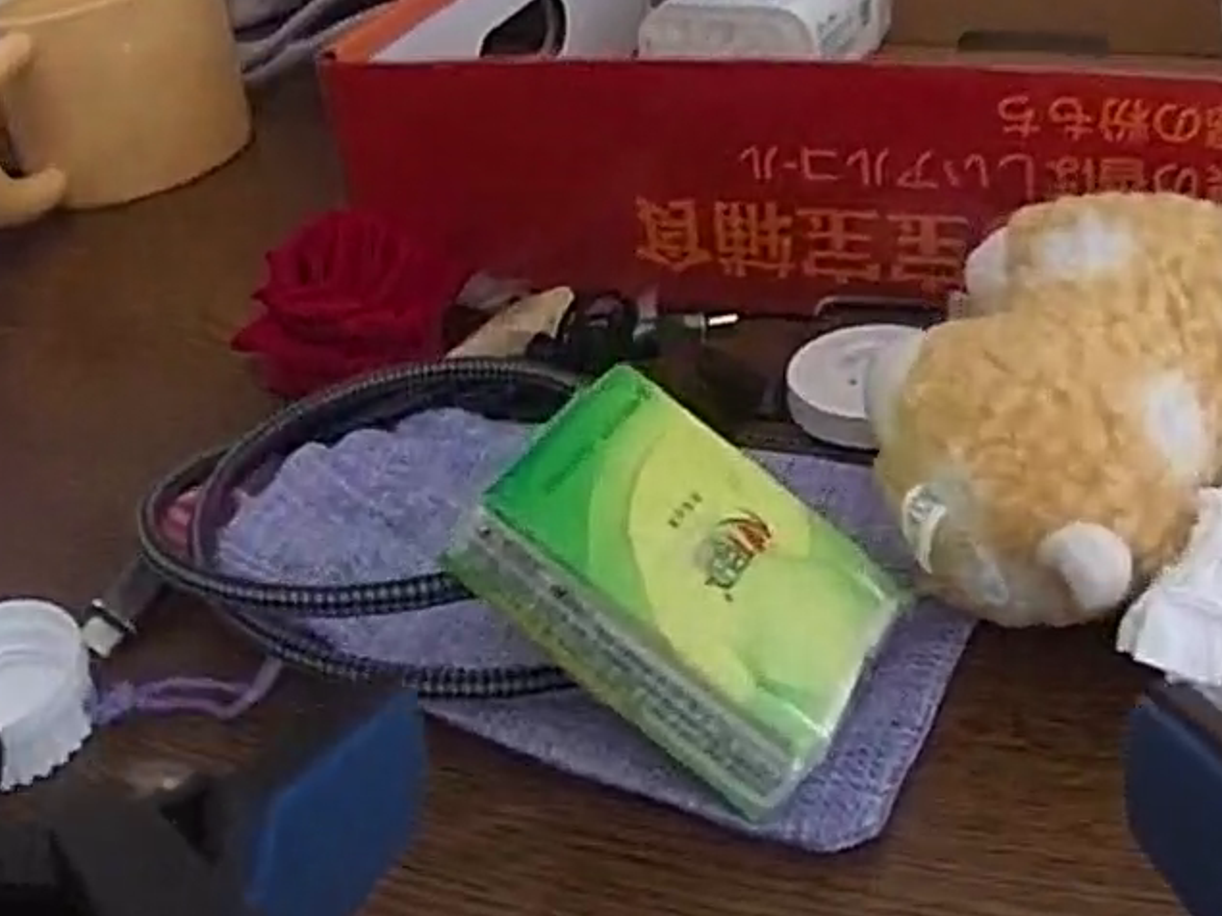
Suppose the orange-and-white plush toy at pixel 1130,347 is moved to where the green tissue pack at pixel 637,547 now sits. Which way does it go in the image, left or right? Answer: left
If the green tissue pack at pixel 637,547 tows the orange-and-white plush toy at pixel 1130,347 behind it, which way is the pair heading in the image, left or right? Answer: left
To find the red cardboard box at pixel 1055,8 in a copy of this photo rotated 180 degrees, should you look on the left or right? Answer: left
